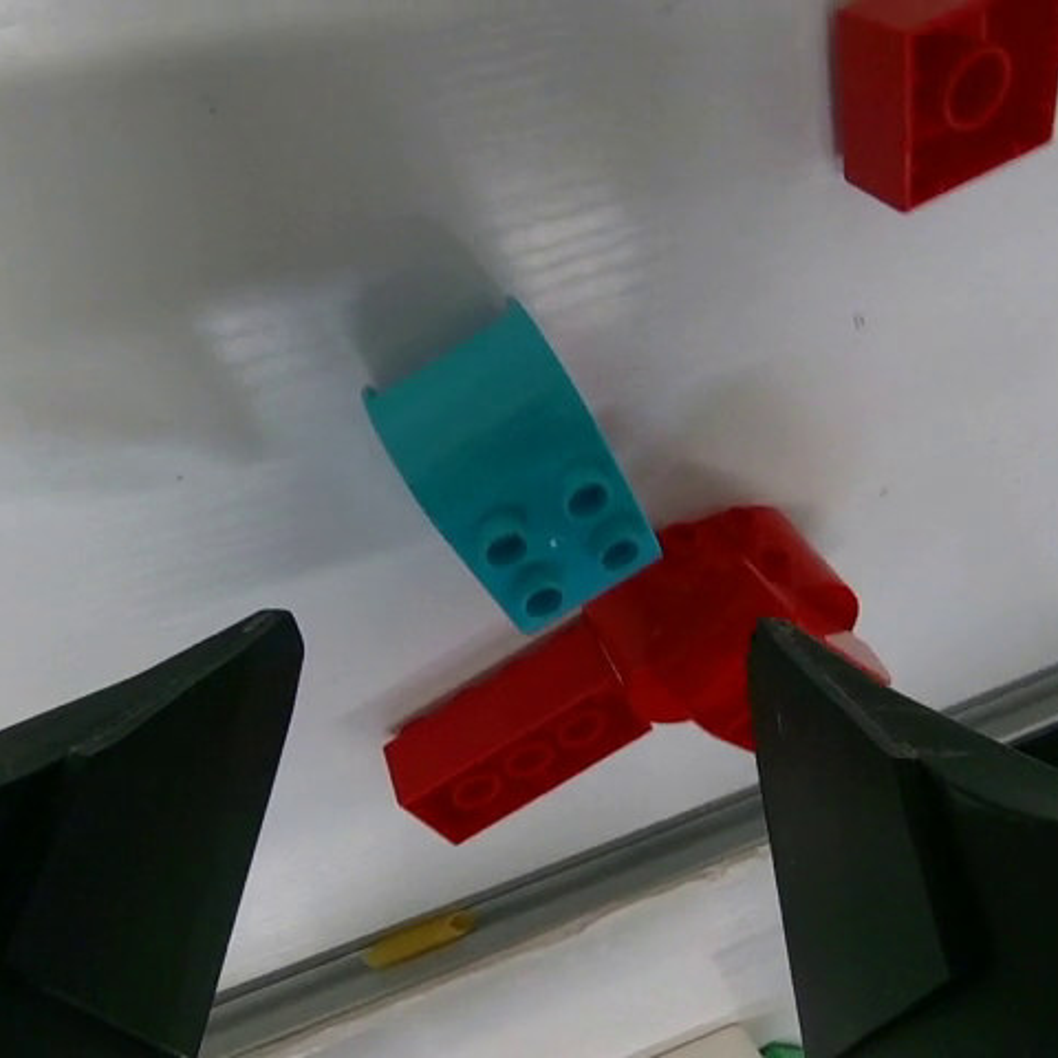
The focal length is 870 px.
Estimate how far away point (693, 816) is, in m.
0.331
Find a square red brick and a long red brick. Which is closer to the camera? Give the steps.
Square red brick: at (946, 89), depth ≈ 14.3 cm
Long red brick: at (501, 761), depth ≈ 22.3 cm
Depths: 14.3 < 22.3
Closer: square red brick
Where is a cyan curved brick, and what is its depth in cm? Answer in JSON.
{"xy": [501, 452], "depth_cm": 14.0}
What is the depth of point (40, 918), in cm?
7.9
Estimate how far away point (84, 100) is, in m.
0.120
